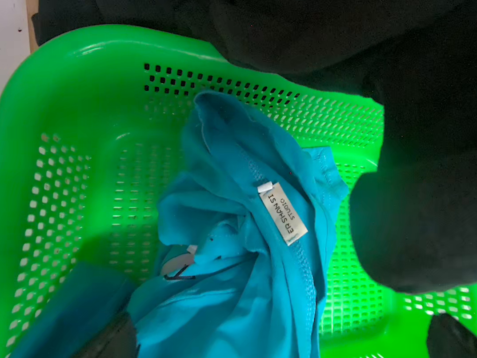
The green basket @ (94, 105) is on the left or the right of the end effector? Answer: left
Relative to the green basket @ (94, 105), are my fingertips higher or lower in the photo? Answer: lower
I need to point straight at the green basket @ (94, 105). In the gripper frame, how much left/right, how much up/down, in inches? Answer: left by 5.2 in / up by 1.0 in
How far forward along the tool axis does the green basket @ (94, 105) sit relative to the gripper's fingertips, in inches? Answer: roughly 5.7 in
